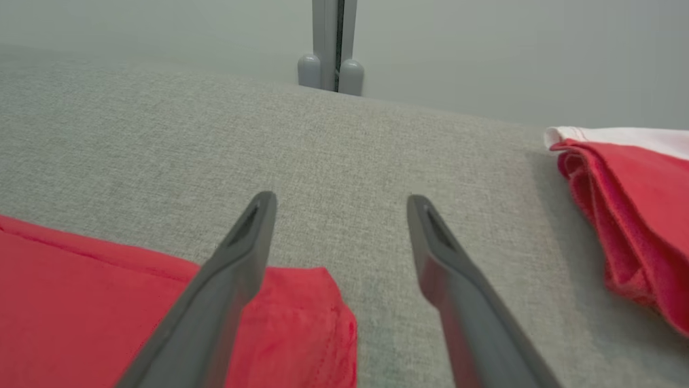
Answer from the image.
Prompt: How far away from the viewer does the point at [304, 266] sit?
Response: 0.155 metres.

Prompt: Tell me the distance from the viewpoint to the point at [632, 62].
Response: 0.438 metres.

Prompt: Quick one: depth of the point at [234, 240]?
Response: 0.086 metres.

